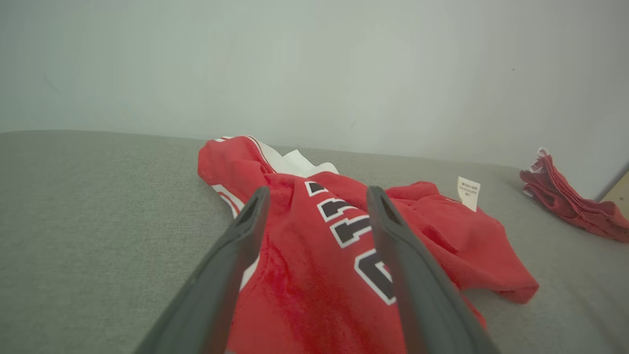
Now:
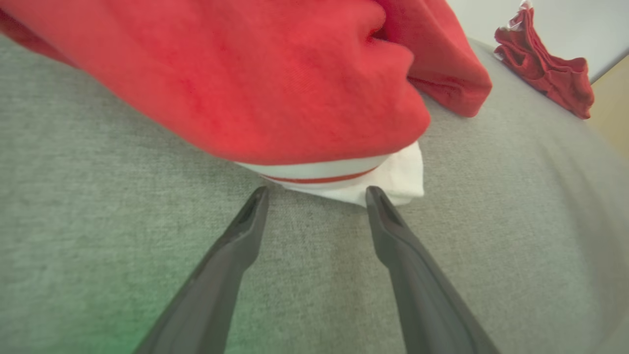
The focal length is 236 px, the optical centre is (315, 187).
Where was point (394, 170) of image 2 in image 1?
out of view
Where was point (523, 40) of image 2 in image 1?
[549, 182]
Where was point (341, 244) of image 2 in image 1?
out of view
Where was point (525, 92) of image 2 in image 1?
[564, 235]
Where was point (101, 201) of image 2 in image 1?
out of view
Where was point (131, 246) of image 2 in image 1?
out of view
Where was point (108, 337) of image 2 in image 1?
out of view
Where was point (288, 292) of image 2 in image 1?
out of view
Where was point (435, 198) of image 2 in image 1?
out of view
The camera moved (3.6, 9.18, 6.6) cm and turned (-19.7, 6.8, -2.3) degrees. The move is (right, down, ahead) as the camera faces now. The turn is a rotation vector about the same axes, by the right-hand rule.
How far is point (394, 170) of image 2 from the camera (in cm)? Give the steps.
Match in image 1: out of view, so can't triangulate
Depth by eye ≈ 12.6 cm
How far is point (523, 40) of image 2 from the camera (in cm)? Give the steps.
Match in image 1: (549, 182)
Lens distortion: too large to triangulate
Depth by eye ≈ 32.9 cm
